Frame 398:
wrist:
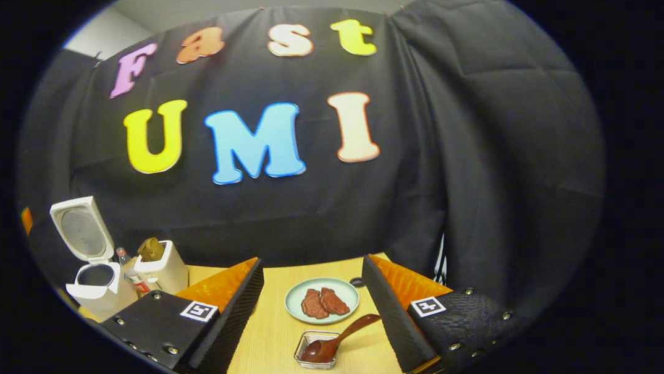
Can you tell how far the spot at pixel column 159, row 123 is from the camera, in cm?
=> 51.8
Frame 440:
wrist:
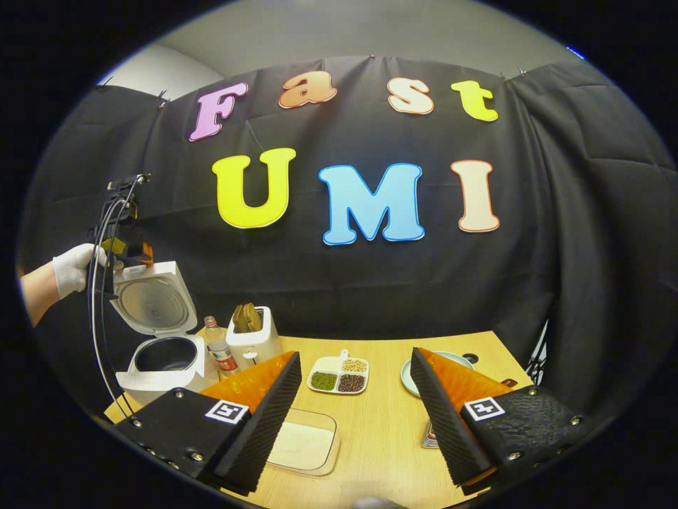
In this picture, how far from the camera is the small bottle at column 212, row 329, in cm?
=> 49.2
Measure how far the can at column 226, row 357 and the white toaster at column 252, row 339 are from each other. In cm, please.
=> 11.5
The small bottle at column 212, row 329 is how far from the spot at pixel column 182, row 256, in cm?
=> 48.1
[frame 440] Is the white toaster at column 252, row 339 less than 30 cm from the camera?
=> No
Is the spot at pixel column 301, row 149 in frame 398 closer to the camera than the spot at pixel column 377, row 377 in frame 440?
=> No
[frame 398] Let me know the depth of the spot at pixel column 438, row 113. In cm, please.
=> 66.9
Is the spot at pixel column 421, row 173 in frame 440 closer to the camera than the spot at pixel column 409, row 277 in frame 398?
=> No
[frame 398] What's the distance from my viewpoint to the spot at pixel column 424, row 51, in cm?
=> 62.2
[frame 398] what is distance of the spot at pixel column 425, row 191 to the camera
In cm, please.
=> 77.5
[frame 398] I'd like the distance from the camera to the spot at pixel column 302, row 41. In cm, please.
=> 63.3
